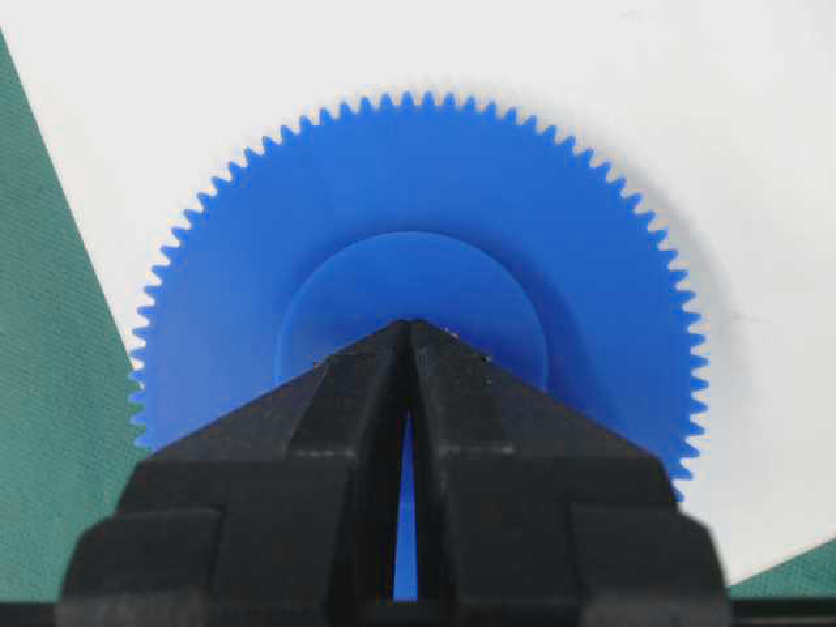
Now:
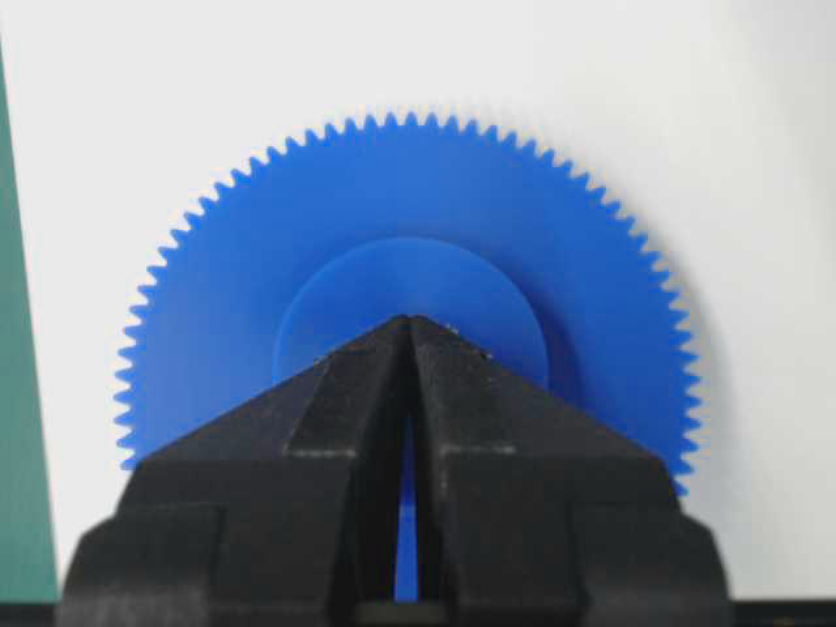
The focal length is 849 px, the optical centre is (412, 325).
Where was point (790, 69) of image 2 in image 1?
out of view
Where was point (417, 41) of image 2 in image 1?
out of view
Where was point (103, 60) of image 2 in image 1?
out of view
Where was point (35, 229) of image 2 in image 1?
out of view
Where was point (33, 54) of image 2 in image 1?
out of view
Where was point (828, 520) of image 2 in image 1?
out of view
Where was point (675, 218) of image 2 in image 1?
out of view
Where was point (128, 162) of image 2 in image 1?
out of view
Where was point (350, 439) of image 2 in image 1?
on the gripper
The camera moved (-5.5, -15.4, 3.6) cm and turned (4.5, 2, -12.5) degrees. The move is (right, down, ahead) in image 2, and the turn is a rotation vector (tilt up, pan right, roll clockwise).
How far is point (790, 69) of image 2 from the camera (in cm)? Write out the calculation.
In image 1: out of view, so can't triangulate
Depth ≈ 20.3 cm
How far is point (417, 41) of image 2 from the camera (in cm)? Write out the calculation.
In image 1: out of view, so can't triangulate
Depth ≈ 21.1 cm
